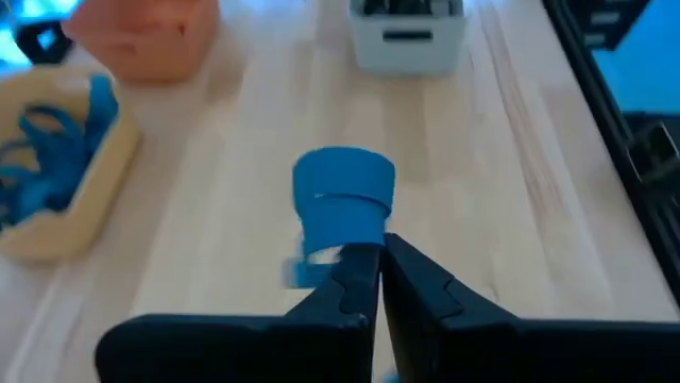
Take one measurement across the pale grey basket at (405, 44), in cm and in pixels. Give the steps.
Physical size ≈ 12.5 cm
Edges: (352, 37), (463, 37)
Apparent size = 463 - 352 = 111 px
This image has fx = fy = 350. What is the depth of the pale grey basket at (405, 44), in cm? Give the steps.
Distance from the camera = focal length * physical size / apparent size = 350 * 12.5 / 111 = 39.4 cm
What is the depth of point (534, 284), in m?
0.299
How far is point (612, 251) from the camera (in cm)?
30.8
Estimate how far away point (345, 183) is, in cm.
10.2
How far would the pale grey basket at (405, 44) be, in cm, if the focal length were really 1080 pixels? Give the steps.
Distance from the camera = focal length * physical size / apparent size = 1080 * 12.5 / 111 = 121.6 cm
